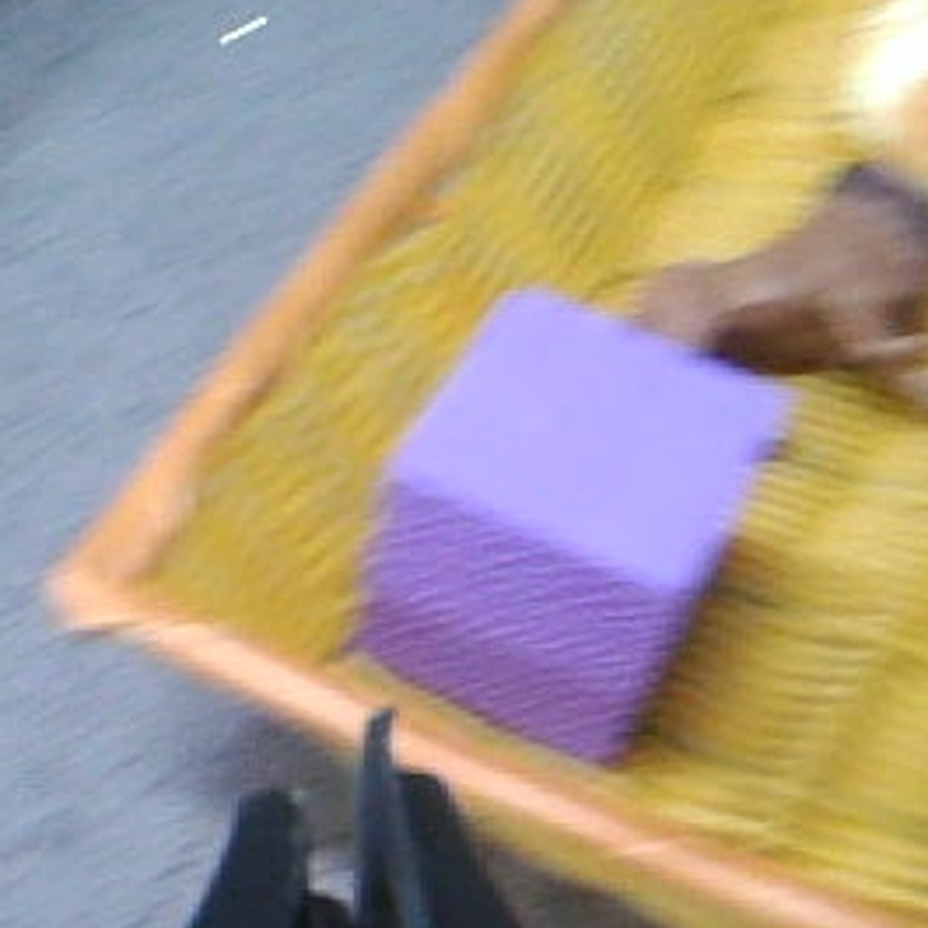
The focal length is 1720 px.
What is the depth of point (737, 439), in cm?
33.3
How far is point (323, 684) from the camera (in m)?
0.297
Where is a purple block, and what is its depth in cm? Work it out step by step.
Pixel: (572, 485)
Edge pixels: (459, 701), (644, 331)
Span in pixels = sqrt((644 - 459)**2 + (701 - 331)**2) = 414 px
Actual span ~ 8.4 cm
Distance from the camera = focal length * actual span / span in pixels = 1720 * 8.4 / 414 = 34.9 cm
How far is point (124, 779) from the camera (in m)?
0.367
